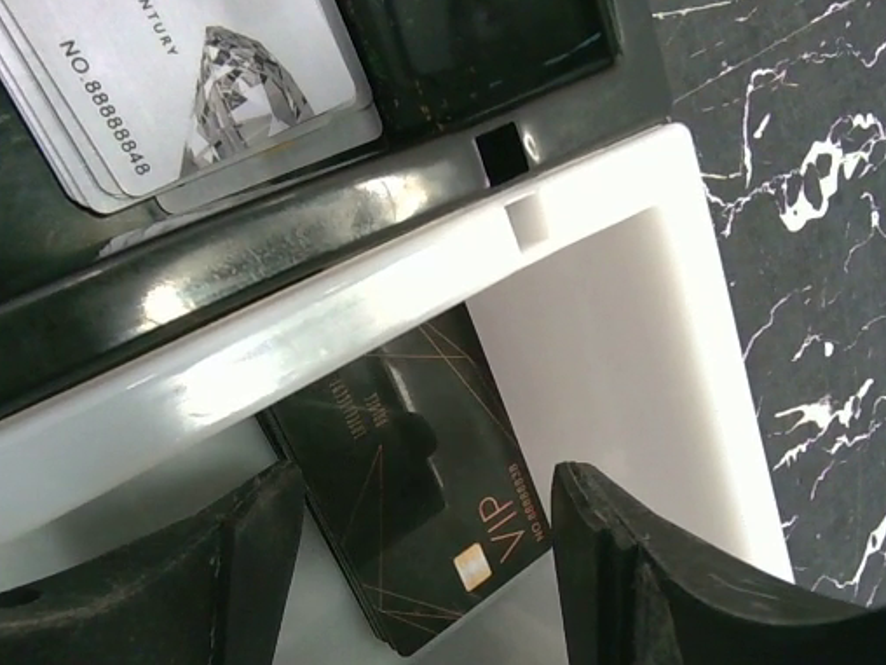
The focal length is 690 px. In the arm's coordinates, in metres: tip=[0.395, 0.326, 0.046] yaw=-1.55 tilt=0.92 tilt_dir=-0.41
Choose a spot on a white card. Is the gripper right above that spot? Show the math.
White card: pixel (180, 67)
Going straight down, the gripper lands at: (391, 460)
Offset right in the picture ~ -0.046 m
Offset up in the picture ~ 0.081 m
Picture right, in the arm's axes = (cos(yaw), sin(yaw)) = (cos(-1.55), sin(-1.55)) = (0.021, -1.000)
Picture up, in the arm's axes = (-sin(yaw), cos(yaw)) = (1.000, 0.021)
Move = offset right * picture right + offset up * picture up = -0.046 * (0.021, -1.000) + 0.081 * (1.000, 0.021) = (0.080, 0.048) m
Target = tip + move = (0.395, 0.326) + (0.080, 0.048) = (0.475, 0.374) m
Length of the move = sqrt(0.080**2 + 0.048**2) = 0.093 m
Lined up (within 0.02 m)? 0.093 >= 0.02, so no
